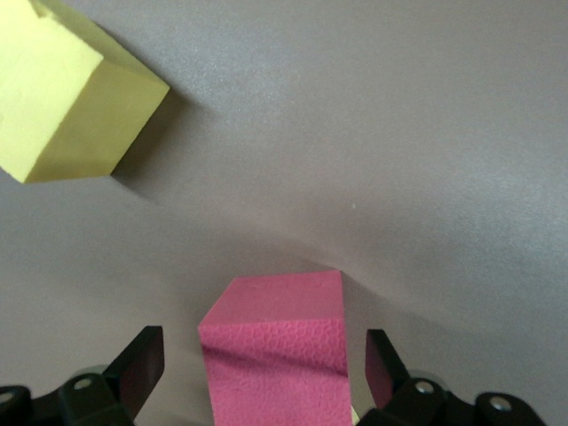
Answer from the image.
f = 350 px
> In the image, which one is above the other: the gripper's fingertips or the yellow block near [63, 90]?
The yellow block near [63, 90]
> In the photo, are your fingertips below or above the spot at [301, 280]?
Below
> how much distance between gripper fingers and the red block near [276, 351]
About 2.7 cm
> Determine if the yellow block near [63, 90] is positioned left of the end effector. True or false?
True
